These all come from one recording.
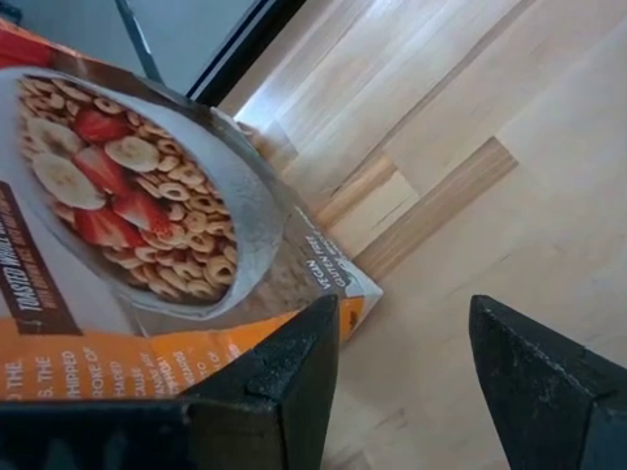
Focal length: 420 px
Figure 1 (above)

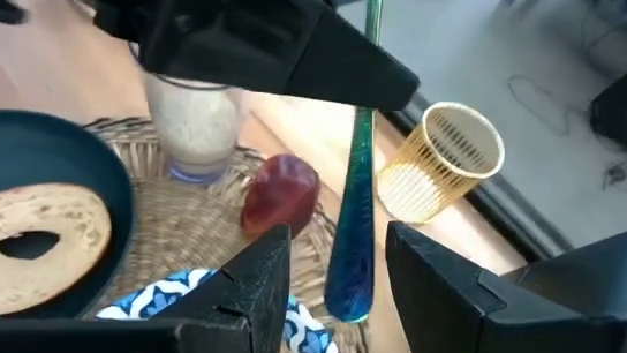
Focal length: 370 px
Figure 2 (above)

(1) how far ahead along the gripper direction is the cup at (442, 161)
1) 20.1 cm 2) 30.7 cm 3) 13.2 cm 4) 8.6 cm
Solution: 1
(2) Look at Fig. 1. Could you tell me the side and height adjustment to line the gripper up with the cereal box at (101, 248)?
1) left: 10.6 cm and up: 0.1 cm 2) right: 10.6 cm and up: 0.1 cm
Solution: 1
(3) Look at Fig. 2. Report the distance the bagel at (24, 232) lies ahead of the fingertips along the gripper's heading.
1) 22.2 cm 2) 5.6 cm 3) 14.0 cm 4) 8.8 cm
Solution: 3
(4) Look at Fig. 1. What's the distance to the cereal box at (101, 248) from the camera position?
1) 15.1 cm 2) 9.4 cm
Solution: 1
